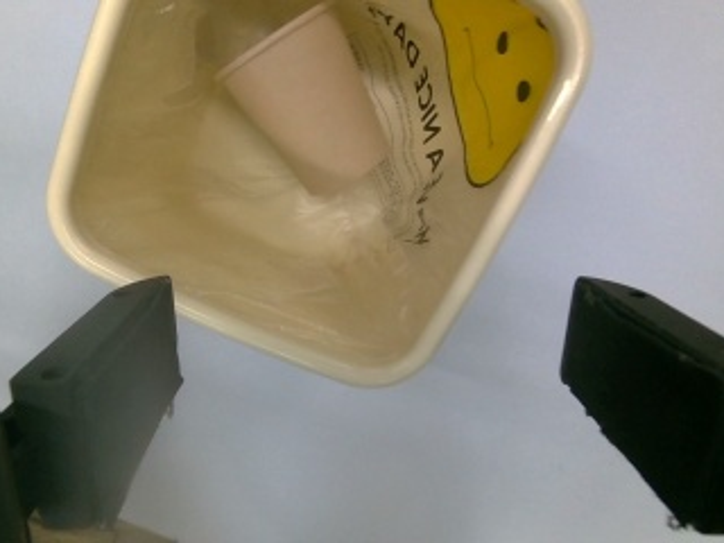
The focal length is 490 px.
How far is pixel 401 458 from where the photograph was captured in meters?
0.36

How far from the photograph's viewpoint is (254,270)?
266 millimetres

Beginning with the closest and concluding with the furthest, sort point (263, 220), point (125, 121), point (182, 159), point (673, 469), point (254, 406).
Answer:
1. point (673, 469)
2. point (125, 121)
3. point (182, 159)
4. point (263, 220)
5. point (254, 406)

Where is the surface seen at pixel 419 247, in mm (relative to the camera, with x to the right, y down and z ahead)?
(29, -12, 258)

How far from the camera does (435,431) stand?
357 millimetres

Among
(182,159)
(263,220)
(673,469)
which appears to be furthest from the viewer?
(263,220)

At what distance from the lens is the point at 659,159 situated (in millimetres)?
325

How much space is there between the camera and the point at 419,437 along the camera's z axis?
358mm

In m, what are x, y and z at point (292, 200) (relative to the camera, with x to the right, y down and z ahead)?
(-0.044, -0.045, 0.310)

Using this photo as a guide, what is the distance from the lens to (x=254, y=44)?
286 millimetres

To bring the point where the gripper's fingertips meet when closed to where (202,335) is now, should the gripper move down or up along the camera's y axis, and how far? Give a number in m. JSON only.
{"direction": "down", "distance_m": 0.038}

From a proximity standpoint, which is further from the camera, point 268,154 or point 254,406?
point 254,406

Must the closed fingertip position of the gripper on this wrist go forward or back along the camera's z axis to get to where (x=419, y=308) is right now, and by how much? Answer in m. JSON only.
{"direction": "forward", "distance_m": 0.094}

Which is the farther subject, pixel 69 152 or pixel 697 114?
pixel 697 114

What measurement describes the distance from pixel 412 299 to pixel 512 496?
232mm

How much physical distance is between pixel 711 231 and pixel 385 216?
21.5 cm

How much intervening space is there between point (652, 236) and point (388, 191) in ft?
0.58

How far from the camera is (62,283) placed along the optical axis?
319mm

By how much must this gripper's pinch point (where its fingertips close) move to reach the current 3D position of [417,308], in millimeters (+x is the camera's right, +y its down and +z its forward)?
(23, 9, 96)

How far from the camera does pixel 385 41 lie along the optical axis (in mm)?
273

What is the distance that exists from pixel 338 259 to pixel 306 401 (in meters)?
0.11

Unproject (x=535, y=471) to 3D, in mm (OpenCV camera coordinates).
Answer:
(125, 146, 368)

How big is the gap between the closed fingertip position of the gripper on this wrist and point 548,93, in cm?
11.1

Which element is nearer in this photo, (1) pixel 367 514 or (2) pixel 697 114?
(2) pixel 697 114

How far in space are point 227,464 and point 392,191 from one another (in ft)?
0.76

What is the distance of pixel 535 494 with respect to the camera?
1.221 feet

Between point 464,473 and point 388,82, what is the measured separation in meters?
0.28
